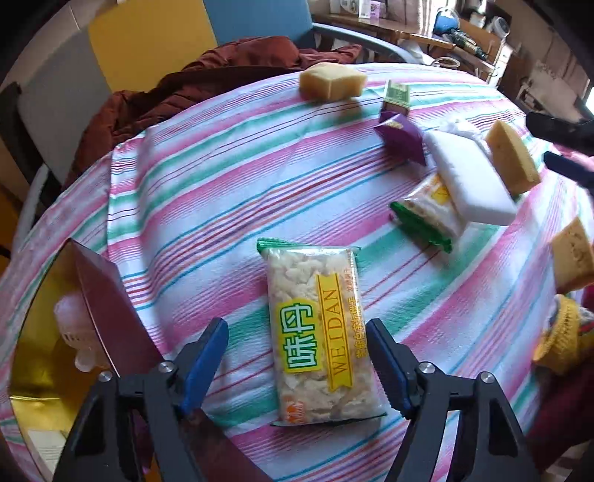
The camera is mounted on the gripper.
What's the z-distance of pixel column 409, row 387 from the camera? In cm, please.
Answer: 6.3 cm
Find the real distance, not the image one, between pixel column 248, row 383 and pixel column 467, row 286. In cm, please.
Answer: 16.1 cm
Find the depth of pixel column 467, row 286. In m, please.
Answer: 0.130 m
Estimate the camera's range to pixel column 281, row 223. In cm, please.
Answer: 15.7 cm
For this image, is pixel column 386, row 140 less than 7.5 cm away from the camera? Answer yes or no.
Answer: No
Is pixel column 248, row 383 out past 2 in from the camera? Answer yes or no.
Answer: Yes
